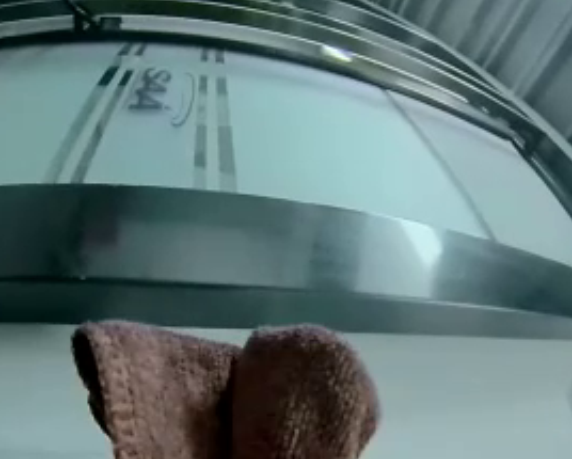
What's the depth of the surface at [504, 161] in this frame in cm? Reply in plain English.
Answer:
Roughly 89.1 centimeters.
Which one is closer up, the surface at [220, 445] or the surface at [191, 165]? Reply in plain English.
Answer:
It looks like the surface at [220, 445] is nearer.
How much further away from here is the surface at [48, 319] than the surface at [250, 402] in cm? Reply in plain English.
Answer:
By about 7.7 centimeters.
Could you estimate how far the surface at [141, 137] is from the camera in cm? Reply in plain English.
Answer:
Approximately 41.3 centimeters.
What's the depth to the surface at [472, 139] in cm? Reply in plain English.
Answer:
Approximately 90.2 centimeters.
